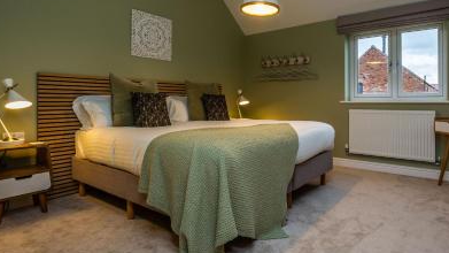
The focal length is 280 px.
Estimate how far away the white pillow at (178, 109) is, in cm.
345.7
